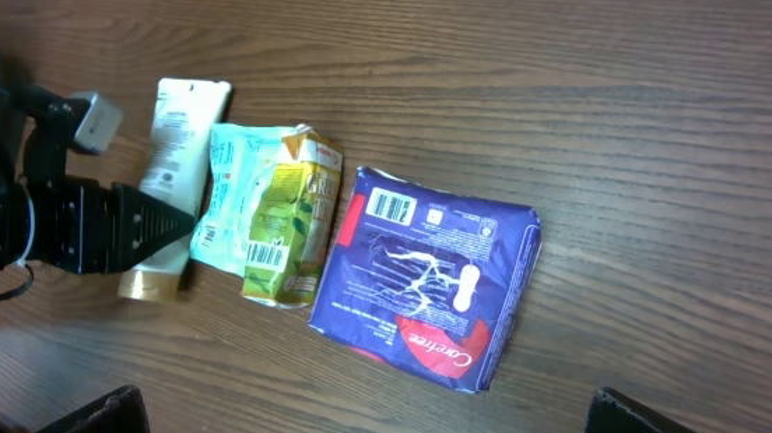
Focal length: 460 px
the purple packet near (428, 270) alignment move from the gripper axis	40 millimeters right / 63 millimeters down
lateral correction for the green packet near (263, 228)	left
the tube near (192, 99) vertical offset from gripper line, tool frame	20 millimeters up
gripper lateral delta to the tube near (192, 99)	162 millimeters left
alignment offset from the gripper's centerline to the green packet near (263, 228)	77 millimeters left / 60 millimeters down
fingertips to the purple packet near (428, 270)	198 millimeters
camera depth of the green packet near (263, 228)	344 millimeters
